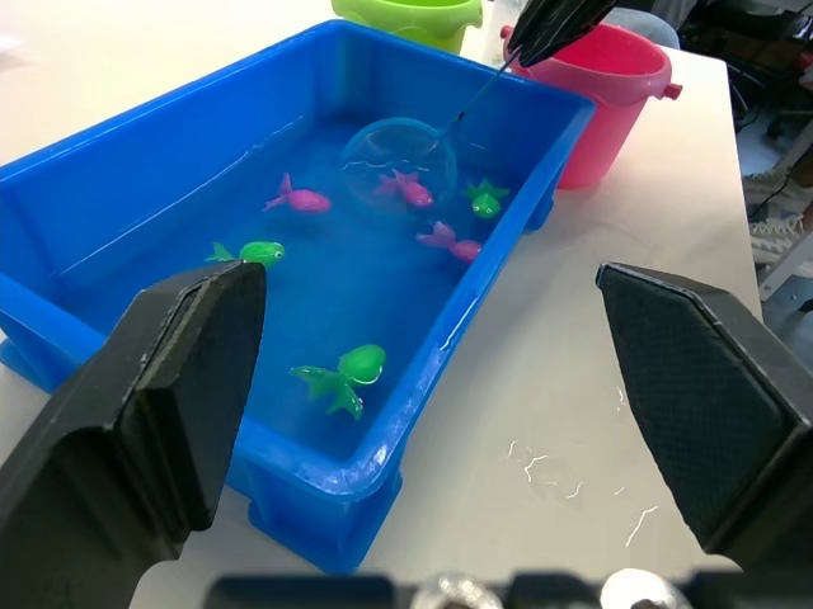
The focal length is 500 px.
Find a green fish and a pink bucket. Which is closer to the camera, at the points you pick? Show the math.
Green fish: pixel (360, 364), depth ≈ 22.1 cm
Pink bucket: pixel (642, 76), depth ≈ 30.9 cm
Comparison: 22.1 < 30.9
Closer to the camera: green fish
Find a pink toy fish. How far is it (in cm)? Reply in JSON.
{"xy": [441, 237], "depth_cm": 29.8}
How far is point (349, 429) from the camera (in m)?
0.213
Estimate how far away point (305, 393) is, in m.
0.219
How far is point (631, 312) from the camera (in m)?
0.088
